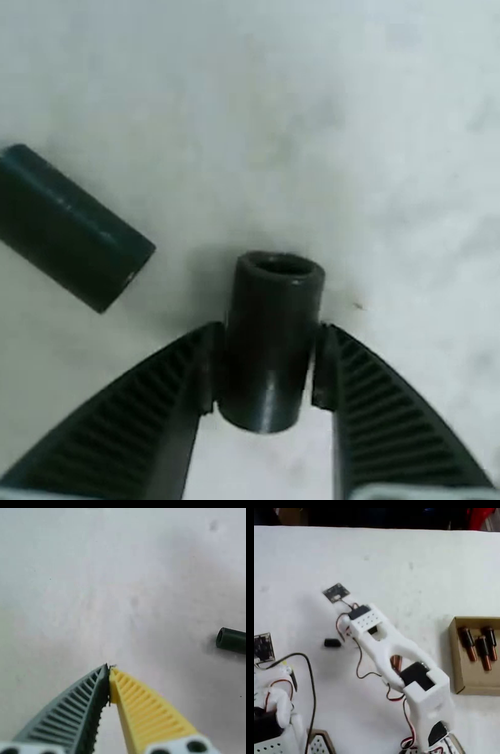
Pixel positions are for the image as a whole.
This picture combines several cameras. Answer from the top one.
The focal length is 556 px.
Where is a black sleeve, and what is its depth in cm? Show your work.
Pixel: (274, 295)
Edge pixels: (252, 431), (284, 253)
Size in the image = sqrt((284 - 252)**2 + (431 - 253)**2) = 181 px
Physical size ~ 4.0 cm
Distance from the camera = focal length * physical size / size in the image = 556 * 4.0 / 181 = 12.3 cm
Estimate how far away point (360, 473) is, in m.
0.086
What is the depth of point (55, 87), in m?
0.113
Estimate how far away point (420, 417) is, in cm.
9.8
